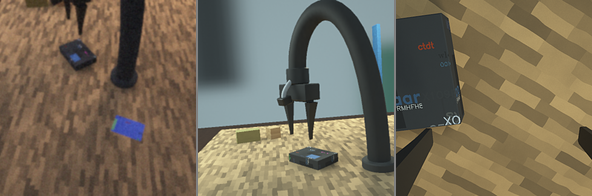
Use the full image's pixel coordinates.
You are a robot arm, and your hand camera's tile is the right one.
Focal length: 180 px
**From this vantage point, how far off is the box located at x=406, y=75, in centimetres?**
~13.7 centimetres

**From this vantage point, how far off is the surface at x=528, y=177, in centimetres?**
~19.5 centimetres

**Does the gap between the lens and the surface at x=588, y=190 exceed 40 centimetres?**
No

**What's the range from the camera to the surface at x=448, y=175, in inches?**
~7.5 inches

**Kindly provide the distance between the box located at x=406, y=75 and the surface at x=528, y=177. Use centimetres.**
~15.7 centimetres

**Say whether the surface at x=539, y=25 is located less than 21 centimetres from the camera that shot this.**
Yes

